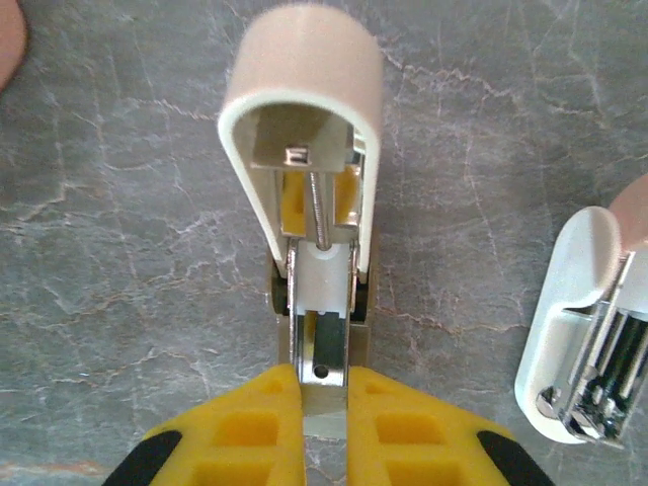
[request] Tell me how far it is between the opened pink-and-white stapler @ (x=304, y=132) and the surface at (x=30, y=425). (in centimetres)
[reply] 15.1cm or so.
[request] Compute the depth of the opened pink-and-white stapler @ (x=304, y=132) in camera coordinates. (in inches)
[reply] The depth is 2.2in.
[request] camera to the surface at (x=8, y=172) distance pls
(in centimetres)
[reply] That's 12.5cm.
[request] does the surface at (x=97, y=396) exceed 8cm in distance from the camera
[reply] Yes
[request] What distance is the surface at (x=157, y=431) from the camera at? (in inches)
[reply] The depth is 2.5in.
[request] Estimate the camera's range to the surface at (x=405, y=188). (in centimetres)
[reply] About 11.5cm from the camera.
